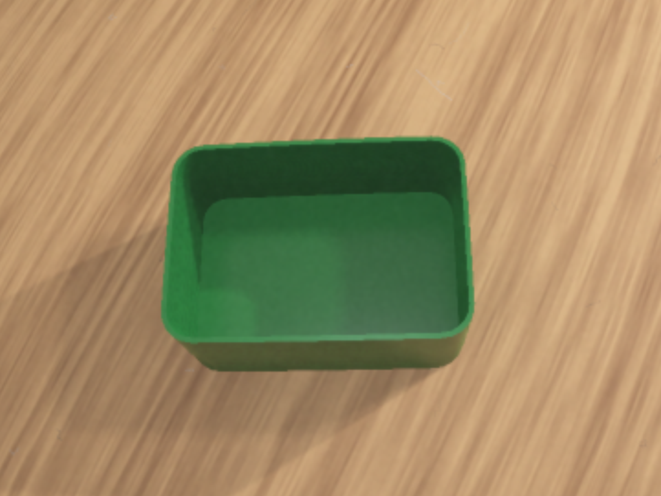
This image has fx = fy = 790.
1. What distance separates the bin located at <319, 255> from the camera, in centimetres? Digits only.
35.0
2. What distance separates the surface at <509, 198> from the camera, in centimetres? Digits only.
35.6
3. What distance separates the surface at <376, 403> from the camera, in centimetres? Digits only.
32.8
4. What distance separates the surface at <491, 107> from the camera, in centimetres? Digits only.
37.4
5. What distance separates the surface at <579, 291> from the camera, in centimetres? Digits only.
33.8
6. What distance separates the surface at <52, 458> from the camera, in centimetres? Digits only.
33.0
